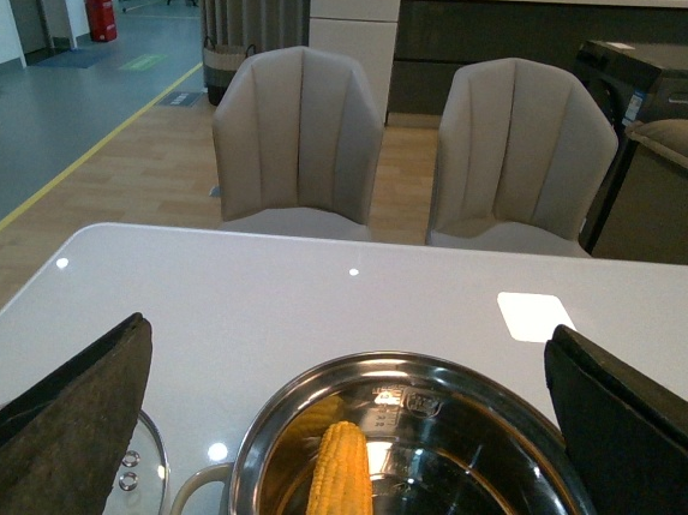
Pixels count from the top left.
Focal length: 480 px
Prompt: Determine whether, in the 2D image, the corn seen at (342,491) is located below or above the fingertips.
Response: below

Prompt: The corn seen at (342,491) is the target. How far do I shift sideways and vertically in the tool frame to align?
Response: 0.7 in right, 8.8 in down

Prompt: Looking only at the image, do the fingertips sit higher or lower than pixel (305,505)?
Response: higher

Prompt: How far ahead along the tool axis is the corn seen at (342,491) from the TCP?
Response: 4.0 in

